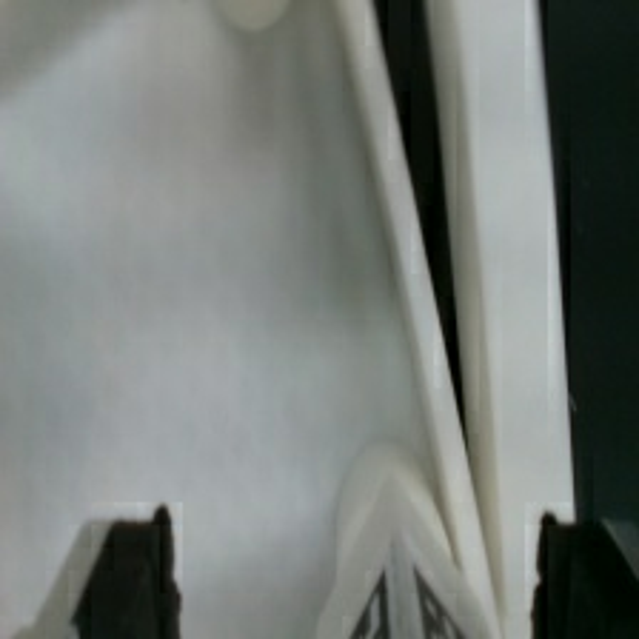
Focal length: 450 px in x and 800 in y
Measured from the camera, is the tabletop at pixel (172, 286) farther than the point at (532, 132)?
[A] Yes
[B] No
A
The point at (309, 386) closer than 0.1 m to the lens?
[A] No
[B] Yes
A
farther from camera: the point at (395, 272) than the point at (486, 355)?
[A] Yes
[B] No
A
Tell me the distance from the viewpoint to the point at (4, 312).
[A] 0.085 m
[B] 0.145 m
B
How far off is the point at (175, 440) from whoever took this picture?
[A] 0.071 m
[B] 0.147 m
B
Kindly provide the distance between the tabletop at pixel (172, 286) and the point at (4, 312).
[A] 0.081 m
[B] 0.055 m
B
